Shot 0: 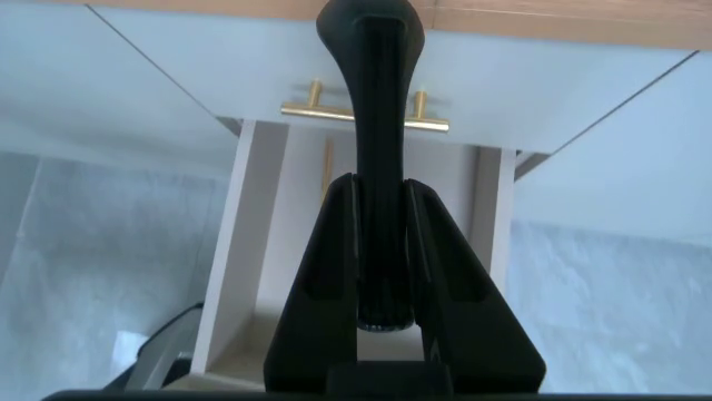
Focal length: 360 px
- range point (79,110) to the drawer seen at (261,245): 32.7 centimeters
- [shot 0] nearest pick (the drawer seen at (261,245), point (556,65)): point (556,65)
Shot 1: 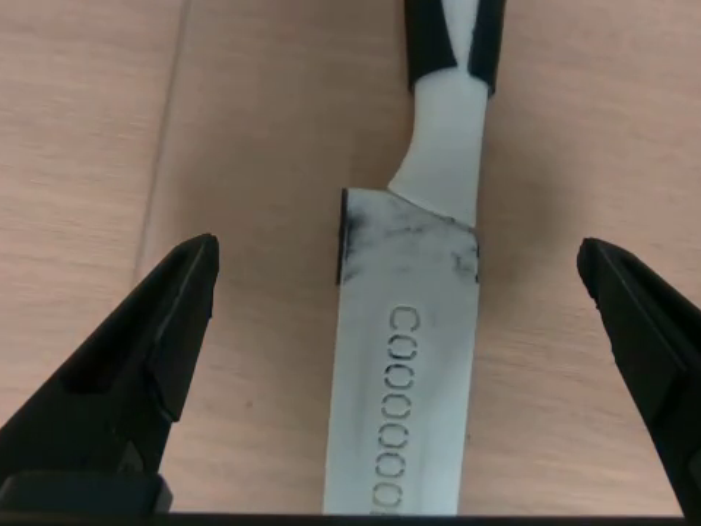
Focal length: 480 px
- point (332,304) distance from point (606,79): 14.8 centimeters
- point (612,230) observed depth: 19.3 centimeters
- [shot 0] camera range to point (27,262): 108.3 centimeters
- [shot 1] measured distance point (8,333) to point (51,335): 1.6 centimeters
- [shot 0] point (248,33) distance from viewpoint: 27.4 centimeters
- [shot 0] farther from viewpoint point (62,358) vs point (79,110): point (62,358)
